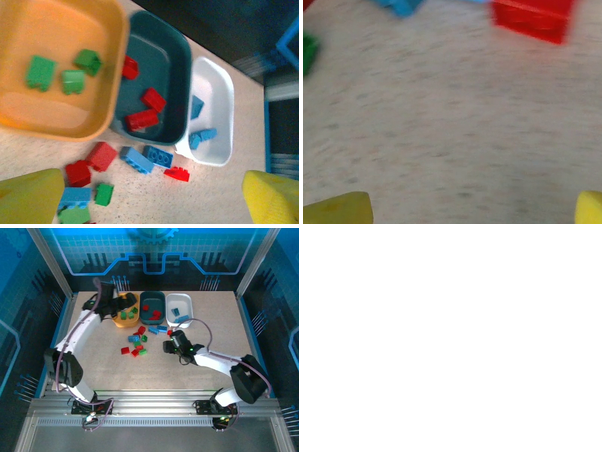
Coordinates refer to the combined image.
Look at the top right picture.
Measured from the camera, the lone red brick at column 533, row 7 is 156 millimeters away.
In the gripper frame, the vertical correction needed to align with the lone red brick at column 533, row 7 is 46 millimeters up.
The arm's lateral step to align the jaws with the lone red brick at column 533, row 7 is 33 millimeters to the right.
